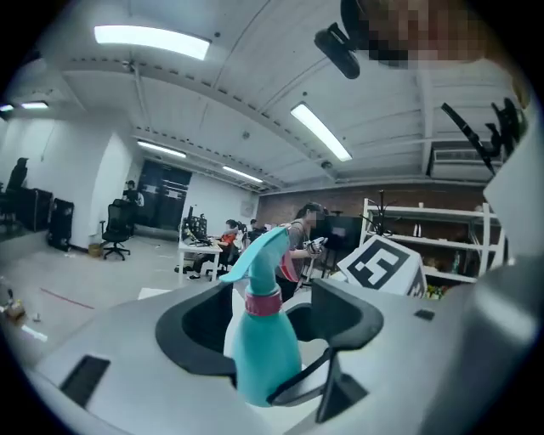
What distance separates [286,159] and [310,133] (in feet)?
3.648

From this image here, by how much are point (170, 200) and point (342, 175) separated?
5719 mm

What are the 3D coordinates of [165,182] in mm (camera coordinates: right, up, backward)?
(-3910, 1333, -3887)

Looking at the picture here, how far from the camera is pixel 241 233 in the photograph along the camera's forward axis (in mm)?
2436

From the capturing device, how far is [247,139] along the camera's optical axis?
246.8cm

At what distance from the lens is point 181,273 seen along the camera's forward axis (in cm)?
152.3

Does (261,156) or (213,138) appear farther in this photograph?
(261,156)

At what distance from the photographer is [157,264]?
214.9 centimetres

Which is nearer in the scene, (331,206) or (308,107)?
(308,107)

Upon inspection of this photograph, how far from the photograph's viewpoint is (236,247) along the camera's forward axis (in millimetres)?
2260

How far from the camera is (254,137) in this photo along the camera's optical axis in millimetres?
2357

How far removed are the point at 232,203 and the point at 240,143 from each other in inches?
118.66

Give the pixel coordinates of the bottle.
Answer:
(263, 358)

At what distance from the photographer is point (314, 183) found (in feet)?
11.936

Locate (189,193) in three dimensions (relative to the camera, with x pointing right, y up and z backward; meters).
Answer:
(-3.121, 0.950, -4.384)

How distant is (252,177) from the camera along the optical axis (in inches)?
150.36

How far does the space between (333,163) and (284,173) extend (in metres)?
1.595

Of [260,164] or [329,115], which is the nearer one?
[329,115]
